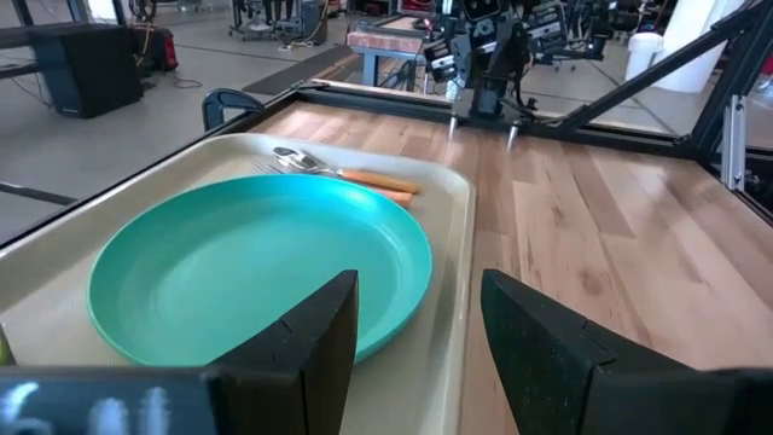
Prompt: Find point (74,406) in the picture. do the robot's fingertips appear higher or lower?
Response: higher

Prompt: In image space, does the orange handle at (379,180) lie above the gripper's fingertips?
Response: yes

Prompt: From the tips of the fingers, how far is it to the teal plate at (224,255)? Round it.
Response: 11 in

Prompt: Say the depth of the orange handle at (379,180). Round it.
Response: 19 in

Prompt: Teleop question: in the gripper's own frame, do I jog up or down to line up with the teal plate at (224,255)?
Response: down

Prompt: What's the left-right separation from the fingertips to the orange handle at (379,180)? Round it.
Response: left: 1 in

